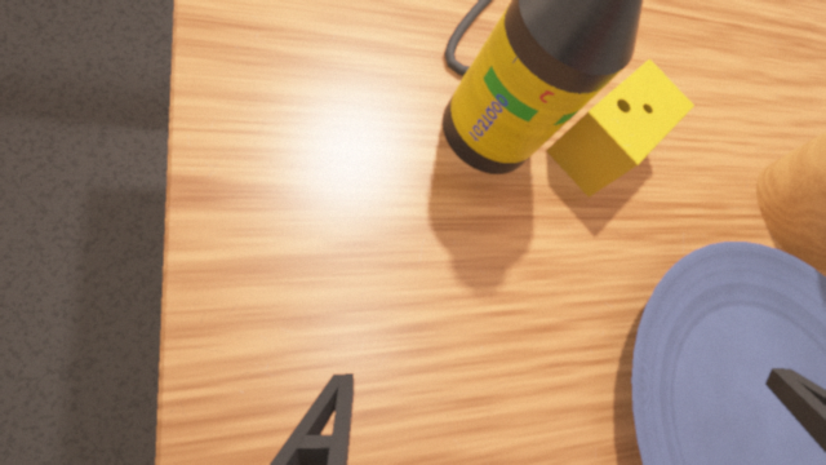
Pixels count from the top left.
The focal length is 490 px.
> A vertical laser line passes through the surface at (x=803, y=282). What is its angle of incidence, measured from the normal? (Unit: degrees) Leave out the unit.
23
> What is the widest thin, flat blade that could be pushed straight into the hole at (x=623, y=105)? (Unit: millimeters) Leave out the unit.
10
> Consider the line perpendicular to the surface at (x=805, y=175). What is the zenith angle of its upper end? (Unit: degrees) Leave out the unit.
87
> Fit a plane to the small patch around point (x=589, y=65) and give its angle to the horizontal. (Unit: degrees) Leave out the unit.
58
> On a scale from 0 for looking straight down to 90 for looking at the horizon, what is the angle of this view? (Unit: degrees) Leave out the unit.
27
